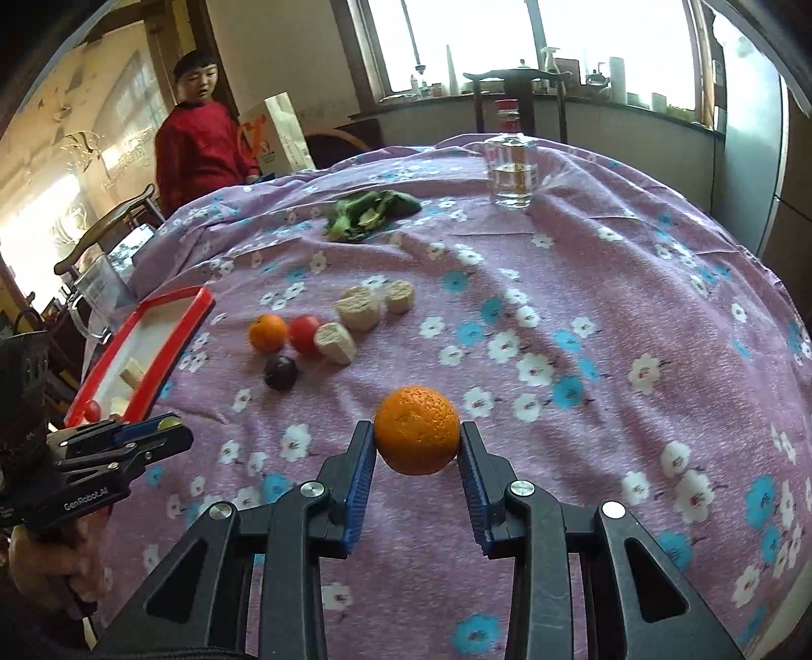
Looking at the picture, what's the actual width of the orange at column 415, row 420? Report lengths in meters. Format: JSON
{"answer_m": 0.031}
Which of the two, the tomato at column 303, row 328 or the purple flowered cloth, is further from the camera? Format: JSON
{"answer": "tomato"}
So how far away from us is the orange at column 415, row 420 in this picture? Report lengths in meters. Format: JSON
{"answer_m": 0.109}
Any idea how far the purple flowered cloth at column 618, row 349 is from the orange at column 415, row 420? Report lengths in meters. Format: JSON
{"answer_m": 0.158}
